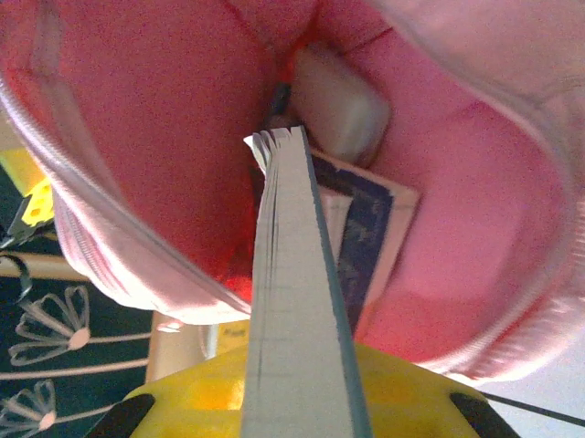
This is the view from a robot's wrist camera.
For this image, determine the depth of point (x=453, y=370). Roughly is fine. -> 21 cm
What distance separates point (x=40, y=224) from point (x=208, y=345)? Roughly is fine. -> 57 cm
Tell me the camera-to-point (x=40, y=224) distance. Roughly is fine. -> 28 cm
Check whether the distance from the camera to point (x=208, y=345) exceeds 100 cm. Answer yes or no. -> no
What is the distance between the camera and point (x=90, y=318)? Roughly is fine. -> 73 cm
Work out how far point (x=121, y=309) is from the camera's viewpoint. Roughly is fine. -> 75 cm
